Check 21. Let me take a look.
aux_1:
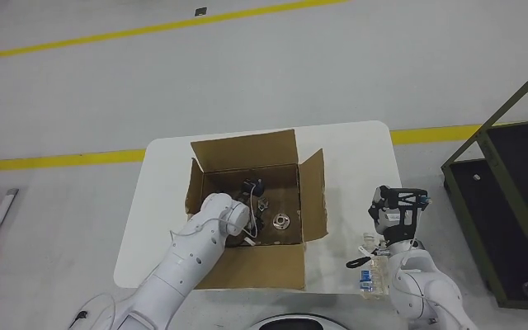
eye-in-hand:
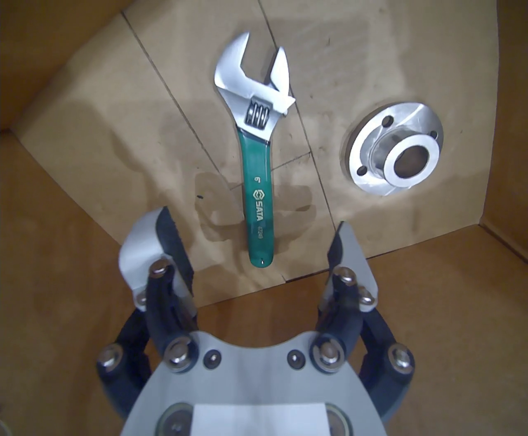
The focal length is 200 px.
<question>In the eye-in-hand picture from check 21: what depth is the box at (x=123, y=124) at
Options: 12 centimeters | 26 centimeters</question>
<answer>12 centimeters</answer>
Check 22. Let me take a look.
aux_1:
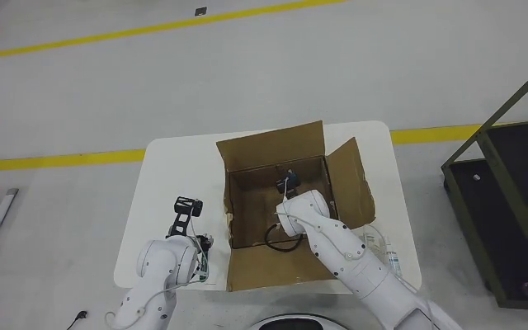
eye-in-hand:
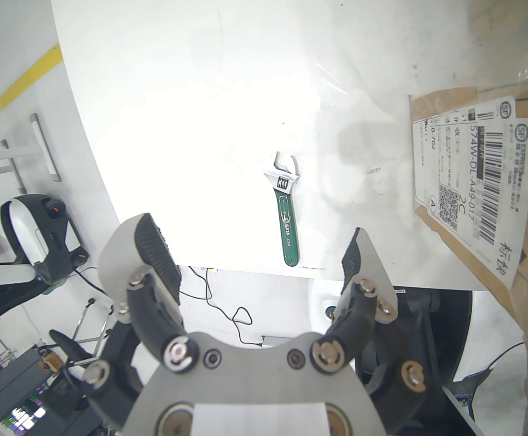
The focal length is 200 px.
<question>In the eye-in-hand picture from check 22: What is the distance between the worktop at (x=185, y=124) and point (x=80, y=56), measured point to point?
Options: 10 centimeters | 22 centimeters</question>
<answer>22 centimeters</answer>
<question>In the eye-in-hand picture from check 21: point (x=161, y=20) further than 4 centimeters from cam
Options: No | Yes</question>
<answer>Yes</answer>
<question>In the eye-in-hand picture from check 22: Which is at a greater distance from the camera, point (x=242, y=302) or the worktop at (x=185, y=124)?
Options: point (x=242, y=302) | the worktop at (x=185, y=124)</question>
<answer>point (x=242, y=302)</answer>
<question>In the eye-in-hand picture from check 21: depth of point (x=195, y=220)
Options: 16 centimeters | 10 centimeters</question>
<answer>16 centimeters</answer>
